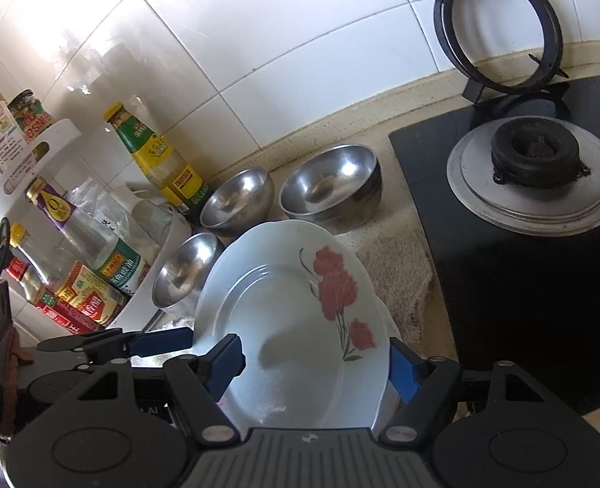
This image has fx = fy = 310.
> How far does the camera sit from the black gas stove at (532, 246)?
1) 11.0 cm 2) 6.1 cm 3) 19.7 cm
3)
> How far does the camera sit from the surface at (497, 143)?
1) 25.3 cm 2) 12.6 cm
1)
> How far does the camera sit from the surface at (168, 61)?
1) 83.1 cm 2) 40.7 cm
2)
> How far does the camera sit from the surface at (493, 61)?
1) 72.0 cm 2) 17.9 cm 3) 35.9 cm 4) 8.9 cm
3)
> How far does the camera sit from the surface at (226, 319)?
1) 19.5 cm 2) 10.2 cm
1)
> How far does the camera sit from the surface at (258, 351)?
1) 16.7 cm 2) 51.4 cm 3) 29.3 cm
1)
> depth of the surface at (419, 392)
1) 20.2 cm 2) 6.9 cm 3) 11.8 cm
2)
